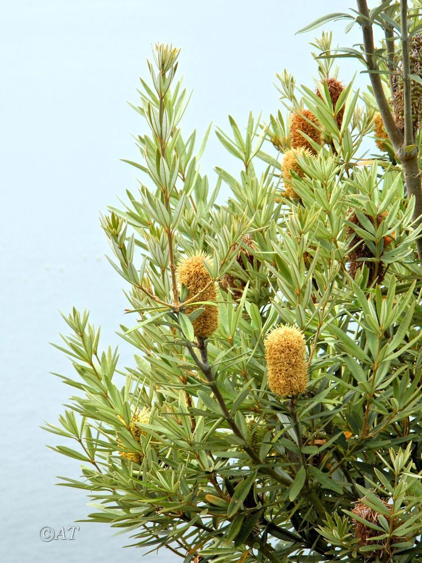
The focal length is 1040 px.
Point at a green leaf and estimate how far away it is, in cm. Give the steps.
Position in the image: (325, 21)
Endpoints: (296, 31), (349, 13)
Apparent size = sqrt((349 - 296)^2 + (31 - 13)^2) = 56 px
Actual size: about 7.0 cm
Distance from the camera = focal length * actual size / apparent size = 1040 * 7.0 / 56 = 130.0 cm
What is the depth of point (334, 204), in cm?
130.7
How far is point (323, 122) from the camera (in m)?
1.531
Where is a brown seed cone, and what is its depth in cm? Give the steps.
Position in the image: (204, 290)
Endpoints: (192, 257), (209, 335)
Apparent size = sqrt((209 - 192)^2 + (335 - 257)^2) = 80 px
Actual size: about 8.6 cm
Distance from the camera = focal length * actual size / apparent size = 1040 * 8.6 / 80 = 111.8 cm
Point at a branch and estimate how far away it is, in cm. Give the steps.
Position in the image: (225, 411)
Endpoints: (187, 341), (287, 486)
Apparent size = sqrt((287 - 187)^2 + (486 - 341)^2) = 176 px
Actual size: about 19.1 cm
Distance from the camera = focal length * actual size / apparent size = 1040 * 19.1 / 176 = 112.9 cm
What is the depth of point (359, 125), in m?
1.737
